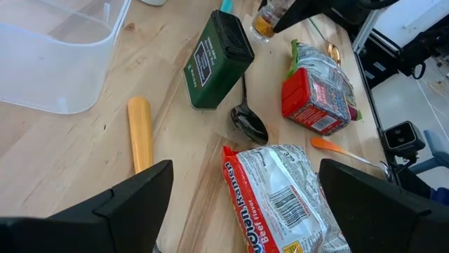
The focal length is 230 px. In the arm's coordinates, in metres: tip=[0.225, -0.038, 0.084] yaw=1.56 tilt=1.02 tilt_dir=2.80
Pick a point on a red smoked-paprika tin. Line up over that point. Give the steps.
Red smoked-paprika tin: at (313, 101)
Going straight down, the gripper lands at: (179, 214)
Error right in the image ~ 0.143 m
Error up in the image ~ 0.144 m
Image right, in the arm's axes = (cos(yaw), sin(yaw)) = (cos(1.56), sin(1.56)) = (0.011, 1.000)
Image up, in the arm's axes = (-sin(yaw), cos(yaw)) = (-1.000, 0.011)
Move = error right * image right + error up * image up = 0.143 * (0.011, 1.000) + 0.144 * (-1.000, 0.011) = (-0.142, 0.145) m
Goal = tip + move = (0.225, -0.038) + (-0.142, 0.145) = (0.083, 0.107) m
Length of the move = sqrt((-0.142)**2 + 0.145**2) = 0.203 m
Lined up already (within 0.02 m)? 0.203 >= 0.02, so no
